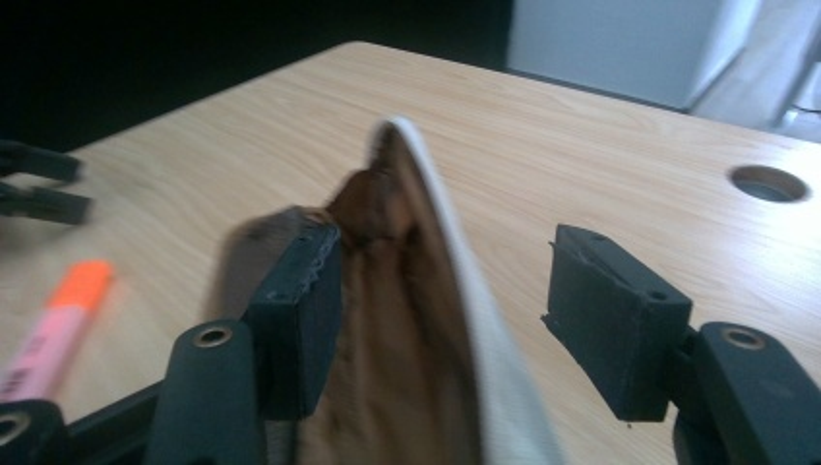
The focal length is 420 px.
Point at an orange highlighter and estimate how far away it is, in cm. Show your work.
Location: (47, 351)
Opposite edges: (38, 322), (75, 343)
Span in the image = √((75 − 38)² + (343 − 322)²) = 43 px
Actual span ≈ 2.5 cm
Depth = focal length × actual span / span in the image = 420 × 2.5 / 43 = 24.4 cm
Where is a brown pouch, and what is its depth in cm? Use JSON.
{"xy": [428, 402], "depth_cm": 19.7}
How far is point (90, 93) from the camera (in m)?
0.505
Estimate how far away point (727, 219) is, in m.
0.287
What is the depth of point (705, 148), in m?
0.355
